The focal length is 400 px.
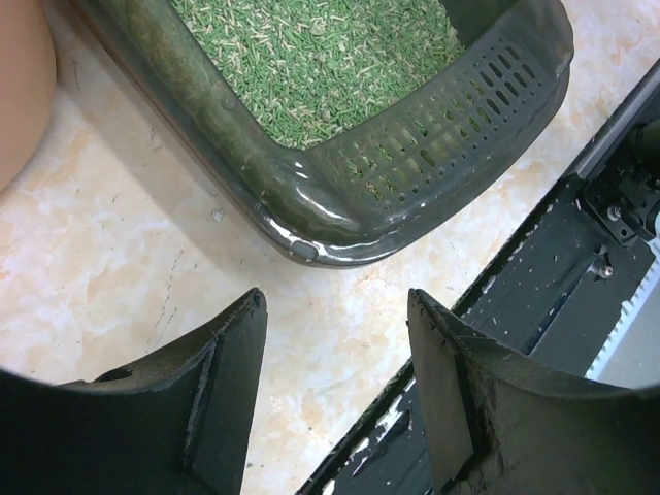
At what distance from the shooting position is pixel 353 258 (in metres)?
0.216

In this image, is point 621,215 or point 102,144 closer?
point 102,144

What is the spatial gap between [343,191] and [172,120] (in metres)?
0.092

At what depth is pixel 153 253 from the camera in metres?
0.247

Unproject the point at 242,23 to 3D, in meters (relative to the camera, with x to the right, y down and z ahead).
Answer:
(-0.057, -0.139, 0.247)

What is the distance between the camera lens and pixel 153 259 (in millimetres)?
247

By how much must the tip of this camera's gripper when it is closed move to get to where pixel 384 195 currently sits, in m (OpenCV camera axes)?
(0.025, -0.047, 0.066)

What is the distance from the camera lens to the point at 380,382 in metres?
0.280

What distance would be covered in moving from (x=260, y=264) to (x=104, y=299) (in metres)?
0.094

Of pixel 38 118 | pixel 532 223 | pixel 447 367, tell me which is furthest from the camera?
pixel 532 223

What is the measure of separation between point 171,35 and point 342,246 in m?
0.128

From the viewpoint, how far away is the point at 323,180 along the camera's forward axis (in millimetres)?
201

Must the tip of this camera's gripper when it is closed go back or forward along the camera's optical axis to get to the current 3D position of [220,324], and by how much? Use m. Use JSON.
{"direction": "back", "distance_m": 0.041}

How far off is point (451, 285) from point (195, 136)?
0.686ft

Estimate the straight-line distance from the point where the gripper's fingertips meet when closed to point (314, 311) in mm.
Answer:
127

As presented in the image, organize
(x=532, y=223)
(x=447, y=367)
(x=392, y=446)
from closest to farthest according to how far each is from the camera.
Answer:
1. (x=447, y=367)
2. (x=392, y=446)
3. (x=532, y=223)

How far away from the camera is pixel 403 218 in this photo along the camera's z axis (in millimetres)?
220

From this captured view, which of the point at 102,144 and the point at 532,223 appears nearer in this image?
the point at 102,144

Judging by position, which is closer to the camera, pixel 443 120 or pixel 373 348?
pixel 443 120

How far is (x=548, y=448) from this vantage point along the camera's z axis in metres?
0.055

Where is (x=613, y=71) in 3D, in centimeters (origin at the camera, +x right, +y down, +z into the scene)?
(27.5, -17.5, 39.5)

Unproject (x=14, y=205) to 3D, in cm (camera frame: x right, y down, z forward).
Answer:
(-18.3, -2.4, 22.8)

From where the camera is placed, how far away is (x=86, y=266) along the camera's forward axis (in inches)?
9.25

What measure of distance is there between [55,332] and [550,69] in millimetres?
342

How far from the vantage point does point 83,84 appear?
0.247 m

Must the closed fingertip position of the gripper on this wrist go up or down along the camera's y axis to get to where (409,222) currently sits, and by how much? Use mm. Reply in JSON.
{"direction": "up", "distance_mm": 34}

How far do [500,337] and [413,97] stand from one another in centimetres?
19.4
